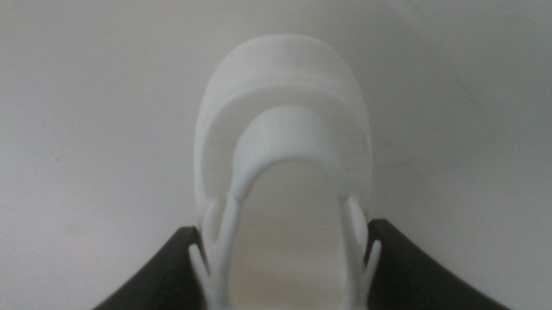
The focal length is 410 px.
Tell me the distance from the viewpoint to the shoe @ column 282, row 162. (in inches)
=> around 5in
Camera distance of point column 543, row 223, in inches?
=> around 6in
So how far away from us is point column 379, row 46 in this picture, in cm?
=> around 14cm
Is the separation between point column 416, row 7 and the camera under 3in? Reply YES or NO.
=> NO
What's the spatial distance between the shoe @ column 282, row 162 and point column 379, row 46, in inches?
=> around 2in
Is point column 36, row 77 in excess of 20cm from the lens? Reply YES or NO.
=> NO
